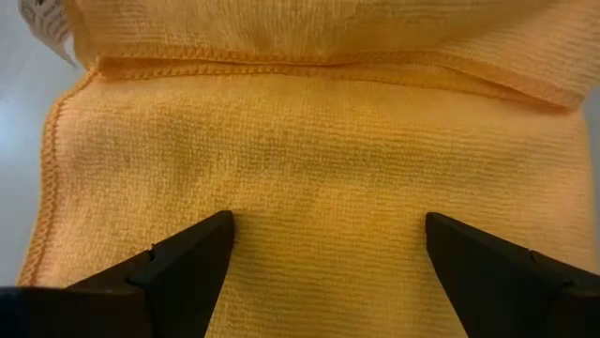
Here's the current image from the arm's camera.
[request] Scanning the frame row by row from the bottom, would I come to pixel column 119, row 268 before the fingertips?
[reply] Yes.
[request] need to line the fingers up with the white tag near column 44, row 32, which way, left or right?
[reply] Left.
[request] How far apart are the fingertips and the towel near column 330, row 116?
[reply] 3.8 cm.
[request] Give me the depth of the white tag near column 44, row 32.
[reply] 10.0 cm.
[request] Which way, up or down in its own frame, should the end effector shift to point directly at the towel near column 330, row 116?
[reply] Up.
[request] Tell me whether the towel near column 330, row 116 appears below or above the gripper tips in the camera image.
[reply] Above.
